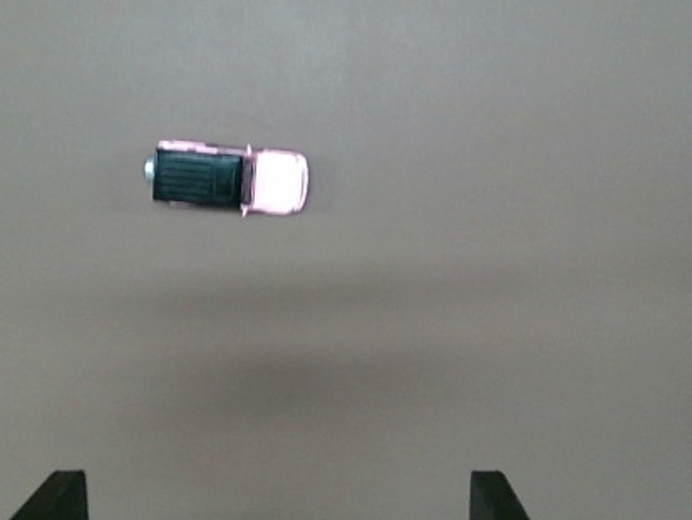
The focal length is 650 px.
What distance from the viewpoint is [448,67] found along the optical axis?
54.8 cm

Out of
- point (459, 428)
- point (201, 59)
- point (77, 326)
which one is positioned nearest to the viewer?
point (201, 59)

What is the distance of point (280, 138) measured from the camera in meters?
0.553

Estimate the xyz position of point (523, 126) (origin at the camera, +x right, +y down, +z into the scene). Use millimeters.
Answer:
(153, -115, 562)

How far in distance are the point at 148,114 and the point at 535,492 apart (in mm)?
495

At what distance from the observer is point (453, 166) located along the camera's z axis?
56.5 centimetres

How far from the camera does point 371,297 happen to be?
0.583m

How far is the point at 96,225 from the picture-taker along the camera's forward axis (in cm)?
55.7

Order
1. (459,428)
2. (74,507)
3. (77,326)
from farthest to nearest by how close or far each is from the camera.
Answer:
(459,428)
(77,326)
(74,507)

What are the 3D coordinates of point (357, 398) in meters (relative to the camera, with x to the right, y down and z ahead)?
(0.010, 0.126, 0.600)

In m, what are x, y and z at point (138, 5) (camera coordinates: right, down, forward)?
(-0.173, -0.211, 0.524)

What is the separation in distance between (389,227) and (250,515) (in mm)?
302

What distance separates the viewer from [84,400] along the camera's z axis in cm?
58.6

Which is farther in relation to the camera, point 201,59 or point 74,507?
point 201,59

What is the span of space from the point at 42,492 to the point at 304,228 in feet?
1.424

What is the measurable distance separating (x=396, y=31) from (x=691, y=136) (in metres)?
0.274

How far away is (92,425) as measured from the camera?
0.591 meters

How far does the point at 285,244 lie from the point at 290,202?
0.043 m

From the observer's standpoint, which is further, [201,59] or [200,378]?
[200,378]

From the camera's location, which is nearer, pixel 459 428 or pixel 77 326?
pixel 77 326

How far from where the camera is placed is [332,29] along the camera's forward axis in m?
0.537

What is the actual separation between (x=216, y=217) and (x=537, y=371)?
32.2cm

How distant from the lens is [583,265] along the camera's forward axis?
0.588 m
